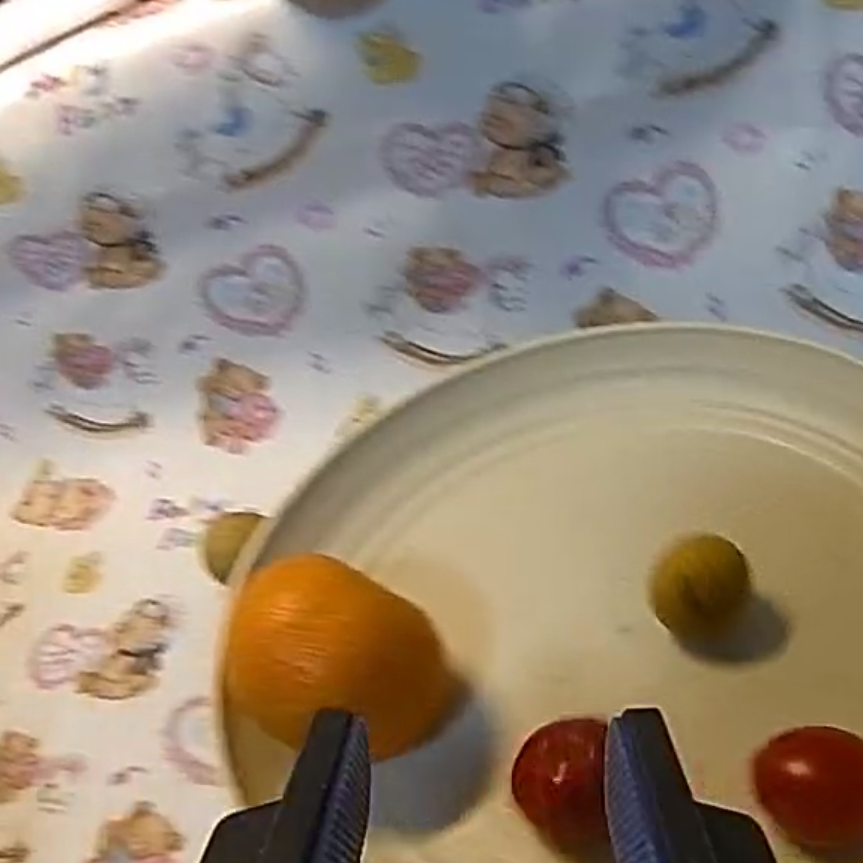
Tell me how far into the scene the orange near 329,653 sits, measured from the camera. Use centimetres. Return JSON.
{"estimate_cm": 18.1}
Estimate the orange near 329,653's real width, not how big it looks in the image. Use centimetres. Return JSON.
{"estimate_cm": 5.3}
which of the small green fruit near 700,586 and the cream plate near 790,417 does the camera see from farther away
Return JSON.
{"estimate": "cream plate"}
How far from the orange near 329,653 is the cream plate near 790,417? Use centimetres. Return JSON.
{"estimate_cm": 14.2}
